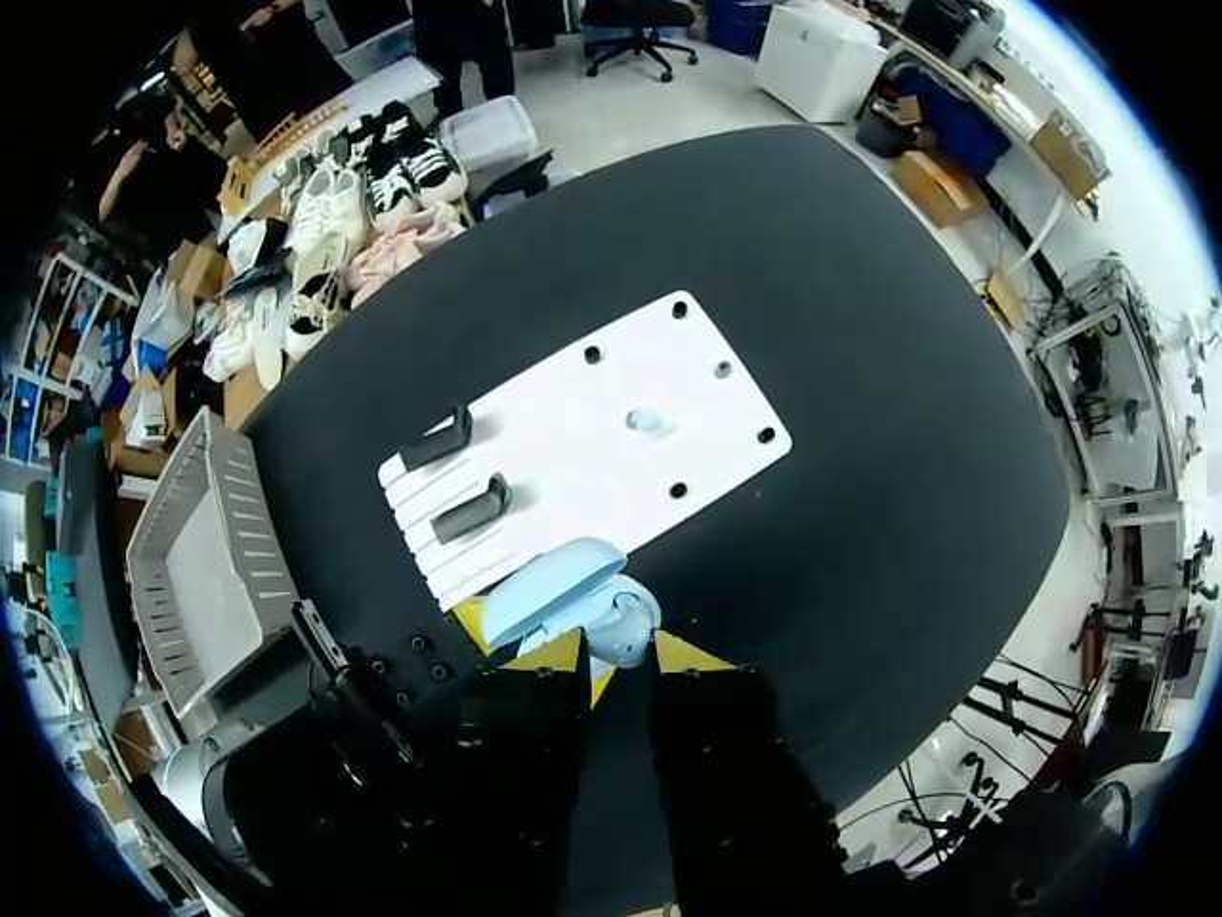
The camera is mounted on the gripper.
Wider than 0.2 m? I mean the white perforated board at (592, 472). Yes or no? Answer: no
